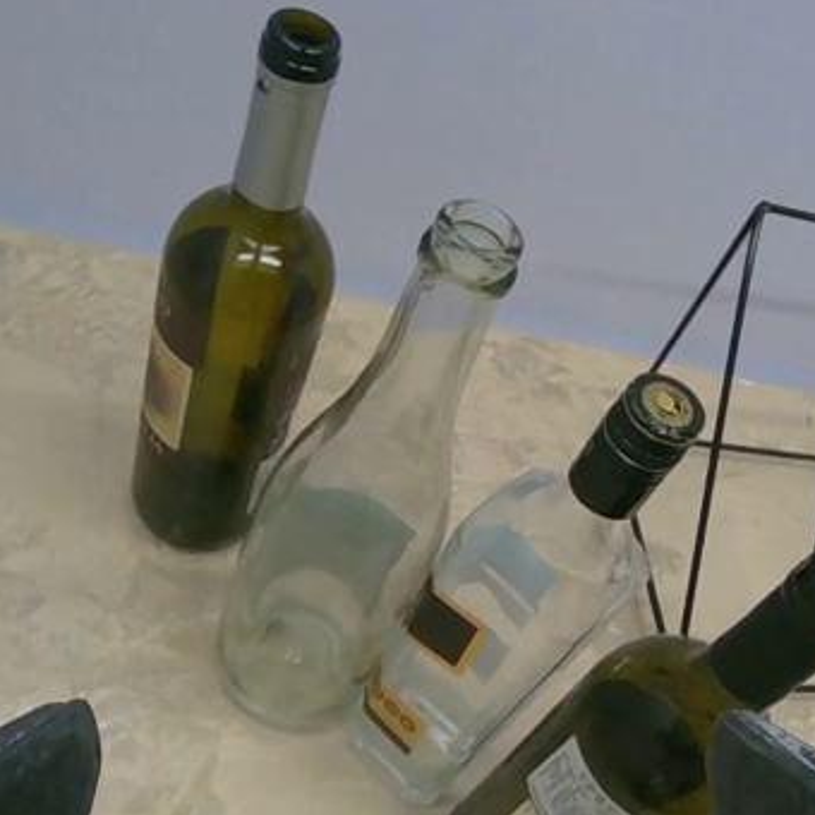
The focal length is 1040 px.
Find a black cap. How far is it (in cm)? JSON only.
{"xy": [300, 37], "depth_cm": 36.2}
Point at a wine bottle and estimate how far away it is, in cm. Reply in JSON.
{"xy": [590, 804], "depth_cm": 38.0}
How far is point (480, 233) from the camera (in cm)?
32.0
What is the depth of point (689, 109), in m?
0.63
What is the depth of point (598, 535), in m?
0.38
